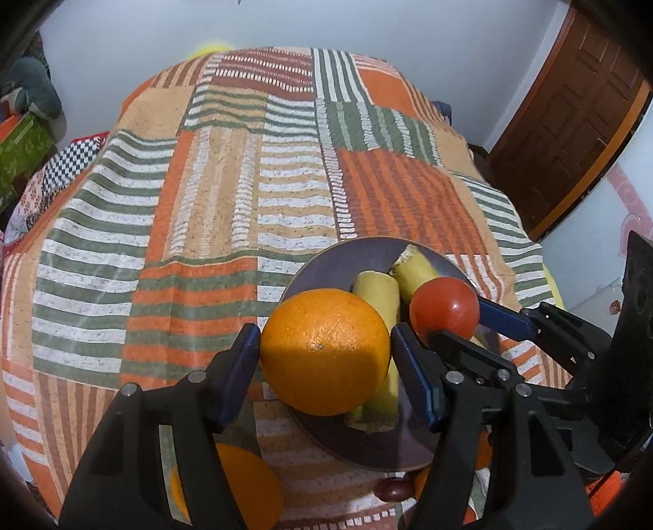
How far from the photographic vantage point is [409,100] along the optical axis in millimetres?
443

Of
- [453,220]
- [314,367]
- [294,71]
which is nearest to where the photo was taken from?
[314,367]

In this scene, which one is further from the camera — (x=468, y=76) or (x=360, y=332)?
(x=468, y=76)

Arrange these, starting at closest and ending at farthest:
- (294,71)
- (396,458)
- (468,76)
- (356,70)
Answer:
(396,458) → (294,71) → (356,70) → (468,76)

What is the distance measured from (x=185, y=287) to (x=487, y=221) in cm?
37.2

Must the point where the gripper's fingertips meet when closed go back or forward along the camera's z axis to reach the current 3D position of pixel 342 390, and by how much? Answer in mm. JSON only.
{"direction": "back", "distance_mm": 32}

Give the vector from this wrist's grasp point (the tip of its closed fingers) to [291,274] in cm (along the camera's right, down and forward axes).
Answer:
(-2.9, -2.6, 7.0)

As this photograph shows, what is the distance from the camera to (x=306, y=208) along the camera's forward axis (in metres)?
0.241

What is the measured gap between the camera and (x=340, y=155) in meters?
0.308

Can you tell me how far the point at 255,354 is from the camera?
0.101 metres

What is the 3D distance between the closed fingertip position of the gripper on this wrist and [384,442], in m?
0.099

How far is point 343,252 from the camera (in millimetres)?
211

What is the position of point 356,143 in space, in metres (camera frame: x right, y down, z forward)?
(0.042, -0.173, 0.334)

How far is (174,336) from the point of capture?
0.156m

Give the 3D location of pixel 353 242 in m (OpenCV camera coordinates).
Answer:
(0.022, -0.017, 0.216)

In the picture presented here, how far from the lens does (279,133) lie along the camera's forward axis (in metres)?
0.303

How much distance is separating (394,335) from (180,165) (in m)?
0.279

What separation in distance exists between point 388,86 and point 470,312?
51.4cm

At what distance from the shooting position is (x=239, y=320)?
0.561ft

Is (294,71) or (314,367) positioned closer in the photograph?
(314,367)

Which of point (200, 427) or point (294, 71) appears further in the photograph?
point (294, 71)

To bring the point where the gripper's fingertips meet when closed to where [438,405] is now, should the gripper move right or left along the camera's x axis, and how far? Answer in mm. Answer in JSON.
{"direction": "right", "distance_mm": 35}

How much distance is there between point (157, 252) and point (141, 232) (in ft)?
0.111

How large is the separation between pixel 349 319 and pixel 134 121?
0.364 meters

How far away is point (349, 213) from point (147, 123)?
0.993 feet

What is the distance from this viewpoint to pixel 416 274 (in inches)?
7.42

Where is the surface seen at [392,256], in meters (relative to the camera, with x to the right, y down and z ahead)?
(0.057, -0.006, 0.218)
